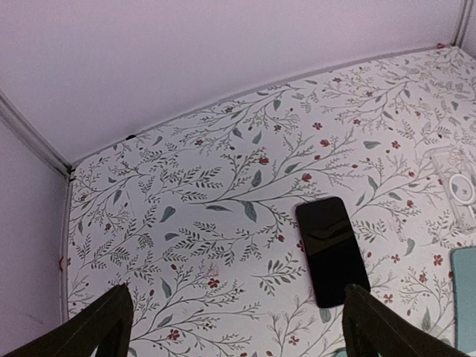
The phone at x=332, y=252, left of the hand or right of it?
right

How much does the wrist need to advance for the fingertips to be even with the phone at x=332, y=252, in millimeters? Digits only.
166

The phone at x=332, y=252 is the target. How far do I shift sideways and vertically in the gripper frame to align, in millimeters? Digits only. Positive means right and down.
(124, 131)

